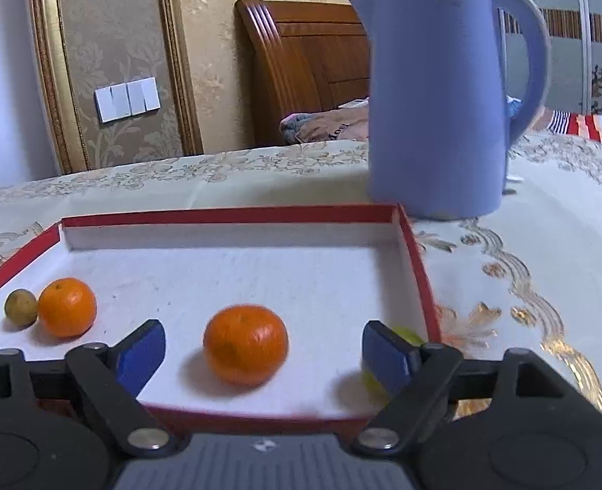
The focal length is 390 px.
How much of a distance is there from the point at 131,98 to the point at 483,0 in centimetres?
88.2

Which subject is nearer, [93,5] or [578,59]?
[93,5]

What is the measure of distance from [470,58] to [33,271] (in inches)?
16.91

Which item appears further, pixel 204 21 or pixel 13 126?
pixel 204 21

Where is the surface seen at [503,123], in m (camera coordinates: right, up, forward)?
(0.198, 0.114, 0.330)

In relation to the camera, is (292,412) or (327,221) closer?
(292,412)

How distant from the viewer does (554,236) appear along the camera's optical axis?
29.7cm

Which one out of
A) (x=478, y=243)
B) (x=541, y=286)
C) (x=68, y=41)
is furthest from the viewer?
(x=68, y=41)

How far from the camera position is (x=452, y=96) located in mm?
307

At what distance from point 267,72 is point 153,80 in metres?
0.352

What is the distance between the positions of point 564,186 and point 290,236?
0.344m

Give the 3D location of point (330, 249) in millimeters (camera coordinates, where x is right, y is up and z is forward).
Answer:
(23, -4, 305)

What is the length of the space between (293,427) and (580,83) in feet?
11.595

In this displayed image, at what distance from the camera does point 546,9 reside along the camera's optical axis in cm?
234.8

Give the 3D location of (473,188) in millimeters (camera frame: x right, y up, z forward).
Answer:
(161, 51, 337)

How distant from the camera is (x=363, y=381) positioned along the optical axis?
190 millimetres

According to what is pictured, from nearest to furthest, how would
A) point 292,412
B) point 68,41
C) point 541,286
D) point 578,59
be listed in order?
point 292,412
point 541,286
point 68,41
point 578,59

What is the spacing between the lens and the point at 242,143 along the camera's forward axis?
4.035 feet

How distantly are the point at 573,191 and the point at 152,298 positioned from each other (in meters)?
0.454

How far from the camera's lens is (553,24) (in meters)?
2.361

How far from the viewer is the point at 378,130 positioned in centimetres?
36.7

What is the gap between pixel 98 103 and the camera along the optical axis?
836 millimetres

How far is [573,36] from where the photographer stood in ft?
7.475
